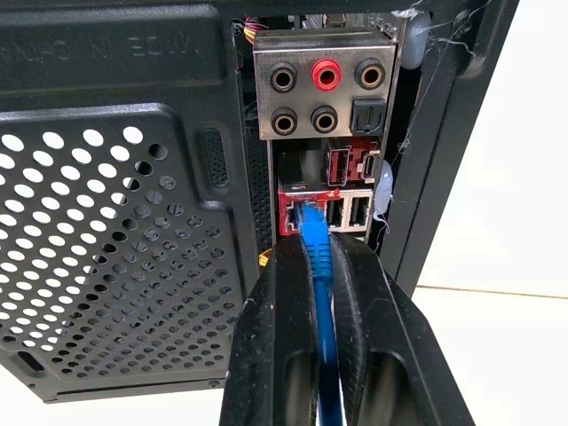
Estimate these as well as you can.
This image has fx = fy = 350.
<question>Farther one, the surface at x=43, y=59 or the surface at x=187, y=303? Use a full sentence.</question>
<answer>Comparing how far the surface at x=43, y=59 and the surface at x=187, y=303 are from the camera, the farther is the surface at x=187, y=303.</answer>
<question>What's the distance to the round audio jacks seen at x=325, y=78 from the camera position? Use a full sentence.</question>
<answer>The camera is separated from the round audio jacks seen at x=325, y=78 by 9.4 cm.</answer>
<question>From the camera, how far is the surface at x=28, y=180? Use a full sentence.</question>
<answer>The camera's distance to the surface at x=28, y=180 comes out to 10.1 cm.</answer>
<question>Where in the image do you see the connector panel, and how far from the camera (in cm)?</question>
<answer>x=323, y=132, 10.2 cm</answer>
<question>Find the black computer tower and give the pixel.</question>
<answer>x=115, y=221</answer>
